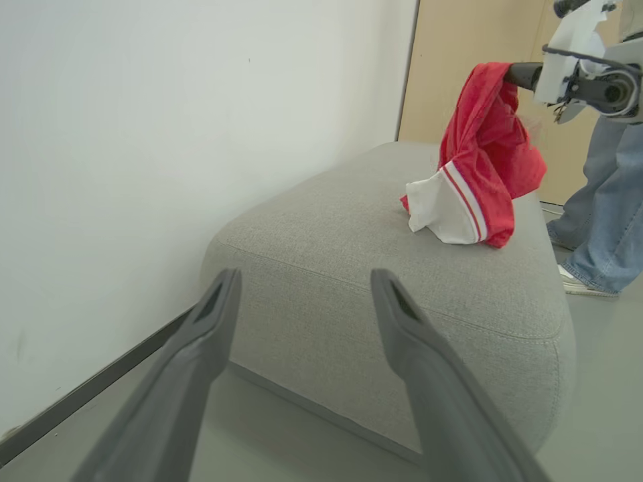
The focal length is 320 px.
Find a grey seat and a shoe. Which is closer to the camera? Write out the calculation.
Grey seat: at (307, 243), depth ~ 50.3 cm
Shoe: at (575, 288), depth ~ 100.4 cm
Comparison: 50.3 < 100.4
Closer: grey seat
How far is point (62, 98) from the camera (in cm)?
47.5
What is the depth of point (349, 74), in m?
1.242
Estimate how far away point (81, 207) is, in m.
0.547
